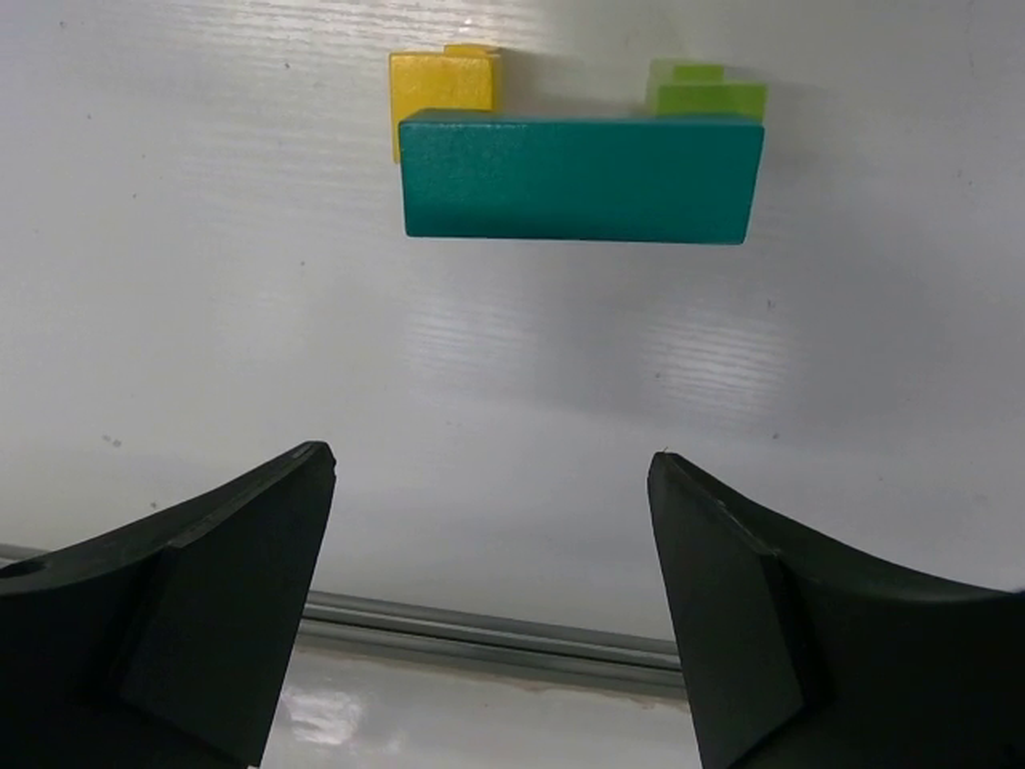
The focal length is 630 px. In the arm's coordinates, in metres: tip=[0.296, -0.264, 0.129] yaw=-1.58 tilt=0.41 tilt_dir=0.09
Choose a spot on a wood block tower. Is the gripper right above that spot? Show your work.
Wood block tower: at (580, 161)
Going straight down, the gripper lands at: (512, 299)
Gap right in the image ≈ 0.019 m
Gap up in the image ≈ 0.066 m
Image right, in the arm's axes = (cos(yaw), sin(yaw)) = (cos(-1.58), sin(-1.58)) = (-0.009, -1.000)
Image up, in the arm's axes = (-sin(yaw), cos(yaw)) = (1.000, -0.009)
Move = gap right · image right + gap up · image up = 0.019 · (-0.009, -1.000) + 0.066 · (1.000, -0.009) = (0.066, -0.020) m
Target = tip + move = (0.296, -0.264) + (0.066, -0.020) = (0.362, -0.284) m
Length of the move = √(0.066² + (-0.020)²) = 0.069 m
Lined up (within 0.02 m)? 0.069 ≥ 0.02, so no
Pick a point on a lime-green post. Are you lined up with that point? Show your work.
Lime-green post: at (705, 88)
Going straight down, the gripper lands at: (512, 299)
Gap right in the image ≈ 0.048 m
Gap up in the image ≈ 0.079 m
Image right, in the arm's axes = (cos(yaw), sin(yaw)) = (cos(-1.58), sin(-1.58)) = (-0.009, -1.000)
Image up, in the arm's axes = (-sin(yaw), cos(yaw)) = (1.000, -0.009)
Move = gap right · image right + gap up · image up = 0.048 · (-0.009, -1.000) + 0.079 · (1.000, -0.009) = (0.079, -0.049) m
Target = tip + move = (0.296, -0.264) + (0.079, -0.049) = (0.375, -0.313) m
Length of the move = √(0.079² + (-0.049)²) = 0.093 m
Lined up (within 0.02 m)? 0.093 ≥ 0.02, so no
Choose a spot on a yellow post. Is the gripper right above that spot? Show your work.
Yellow post: at (436, 84)
Going straight down, the gripper lands at: (512, 299)
Gap right in the image ≈ -0.015 m
Gap up in the image ≈ 0.080 m
Image right, in the arm's axes = (cos(yaw), sin(yaw)) = (cos(-1.58), sin(-1.58)) = (-0.009, -1.000)
Image up, in the arm's axes = (-sin(yaw), cos(yaw)) = (1.000, -0.009)
Move = gap right · image right + gap up · image up = -0.015 · (-0.009, -1.000) + 0.080 · (1.000, -0.009) = (0.080, 0.014) m
Target = tip + move = (0.296, -0.264) + (0.080, 0.014) = (0.376, -0.250) m
Length of the move = √(0.080² + 0.014²) = 0.081 m
Lined up (within 0.02 m)? 0.081 ≥ 0.02, so no
